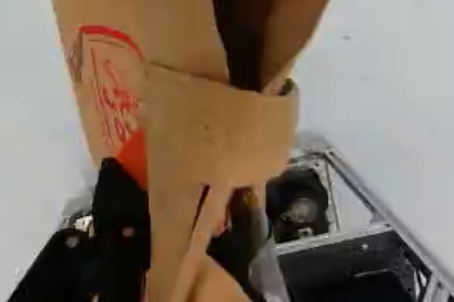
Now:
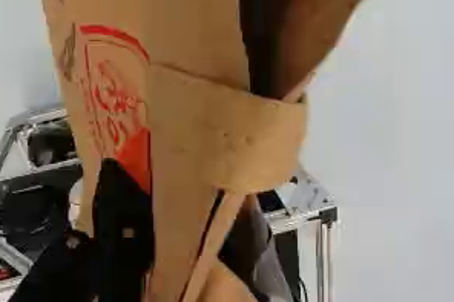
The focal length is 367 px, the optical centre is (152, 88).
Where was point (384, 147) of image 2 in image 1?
out of view
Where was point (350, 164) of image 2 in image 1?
out of view
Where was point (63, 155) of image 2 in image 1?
hidden
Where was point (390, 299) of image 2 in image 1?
out of view
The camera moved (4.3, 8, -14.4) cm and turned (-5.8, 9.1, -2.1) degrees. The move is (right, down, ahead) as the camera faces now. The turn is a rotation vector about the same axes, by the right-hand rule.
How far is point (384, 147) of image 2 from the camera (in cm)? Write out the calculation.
Match in image 1: out of view, so can't triangulate
Depth: about 113.4 cm
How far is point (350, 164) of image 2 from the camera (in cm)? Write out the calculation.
Match in image 1: out of view, so can't triangulate
Depth: about 115.1 cm
